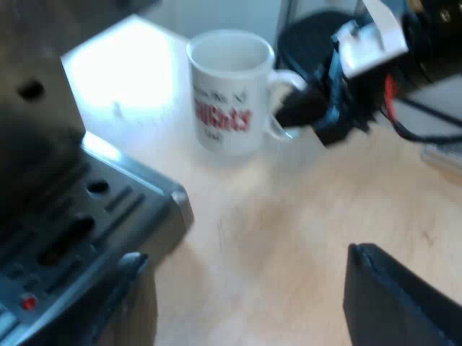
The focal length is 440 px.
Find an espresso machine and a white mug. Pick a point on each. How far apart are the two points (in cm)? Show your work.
Espresso machine: pixel (81, 205), depth ≈ 37.9 cm
White mug: pixel (234, 76), depth ≈ 38.3 cm
Offset in the image plane ≈ 17.4 cm
Depth offset = 38.3 - 37.9 = 0.4 cm
Distance = √(offset in the image plane² + depth offset²) = √(17.4² + 0.4²) = 17.4 cm
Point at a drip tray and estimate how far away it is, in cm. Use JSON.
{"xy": [94, 215], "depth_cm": 37.3}
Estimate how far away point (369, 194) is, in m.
0.51
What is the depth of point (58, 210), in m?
0.37
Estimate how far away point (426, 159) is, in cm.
55.4
